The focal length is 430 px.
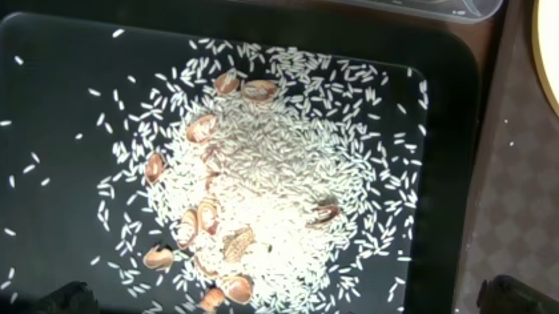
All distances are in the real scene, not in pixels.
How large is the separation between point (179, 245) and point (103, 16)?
0.133 meters

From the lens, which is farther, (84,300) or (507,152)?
(507,152)

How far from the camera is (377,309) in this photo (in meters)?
0.244

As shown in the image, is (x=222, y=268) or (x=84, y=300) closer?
(x=84, y=300)

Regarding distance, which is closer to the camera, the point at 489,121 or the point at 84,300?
the point at 84,300

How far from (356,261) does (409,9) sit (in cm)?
14.6

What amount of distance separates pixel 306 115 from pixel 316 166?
30mm

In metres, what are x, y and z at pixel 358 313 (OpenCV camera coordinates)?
(0.045, 0.088, 0.244)

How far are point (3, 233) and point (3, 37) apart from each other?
0.109 meters

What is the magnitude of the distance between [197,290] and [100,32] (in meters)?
0.154

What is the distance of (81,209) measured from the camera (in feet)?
0.788

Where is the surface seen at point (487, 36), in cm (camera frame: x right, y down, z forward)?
(12.1, -7.0, 24.7)

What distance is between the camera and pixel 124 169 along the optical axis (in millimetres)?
241

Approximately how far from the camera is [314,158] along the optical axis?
0.794 feet

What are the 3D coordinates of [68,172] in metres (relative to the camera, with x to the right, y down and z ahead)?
(-0.117, 0.008, 0.241)

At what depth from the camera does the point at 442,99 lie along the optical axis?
240mm

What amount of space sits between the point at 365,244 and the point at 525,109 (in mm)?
122

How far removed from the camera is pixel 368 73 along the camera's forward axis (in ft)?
0.805

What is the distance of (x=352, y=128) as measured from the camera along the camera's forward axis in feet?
0.802

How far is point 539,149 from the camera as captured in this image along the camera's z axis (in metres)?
0.248

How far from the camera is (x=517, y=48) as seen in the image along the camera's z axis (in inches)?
9.77
